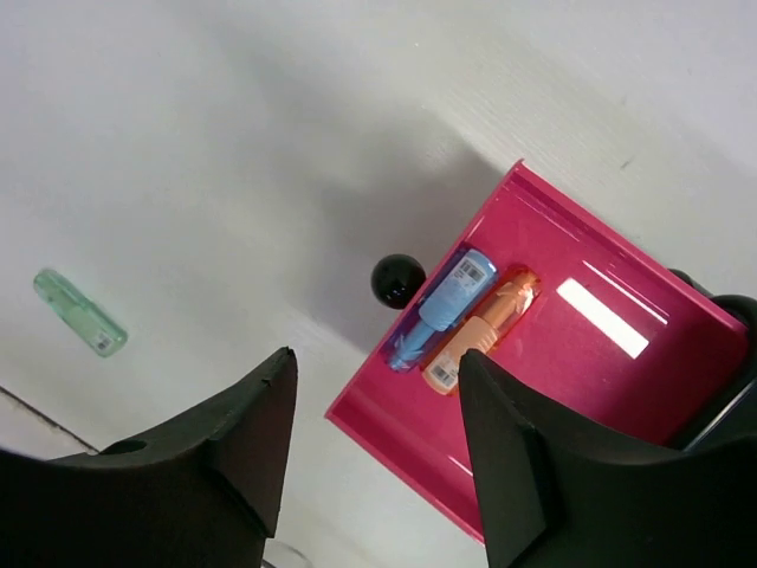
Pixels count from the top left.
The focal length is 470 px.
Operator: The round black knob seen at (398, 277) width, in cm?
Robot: Close to 2.6 cm.
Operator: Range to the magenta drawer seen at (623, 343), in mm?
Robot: It's about 251 mm away.
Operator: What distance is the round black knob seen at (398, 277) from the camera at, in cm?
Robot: Estimated at 24.9 cm.
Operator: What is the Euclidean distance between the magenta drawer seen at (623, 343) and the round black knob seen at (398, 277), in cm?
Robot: My estimate is 12.8 cm.
